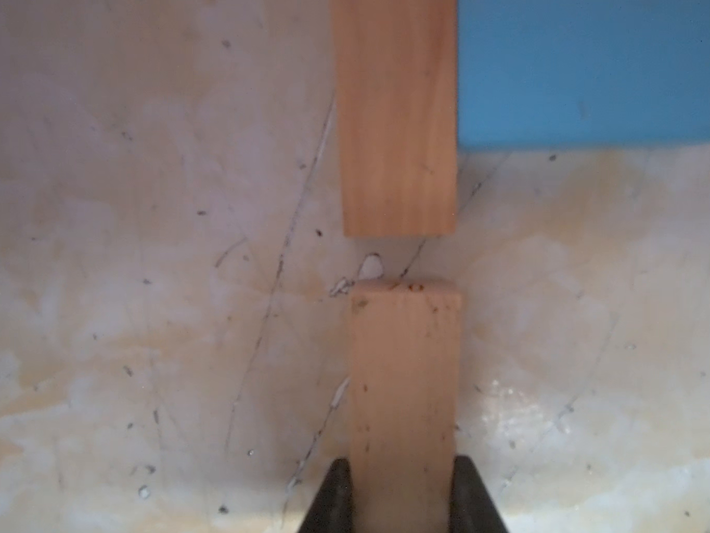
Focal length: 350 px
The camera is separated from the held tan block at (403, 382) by 78 mm.
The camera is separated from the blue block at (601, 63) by 65 mm.
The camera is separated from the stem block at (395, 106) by 71 mm.
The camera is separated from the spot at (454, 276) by 87 mm.
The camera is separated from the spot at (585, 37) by 64 mm.
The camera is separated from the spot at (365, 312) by 78 mm.
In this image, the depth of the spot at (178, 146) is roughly 89 mm.
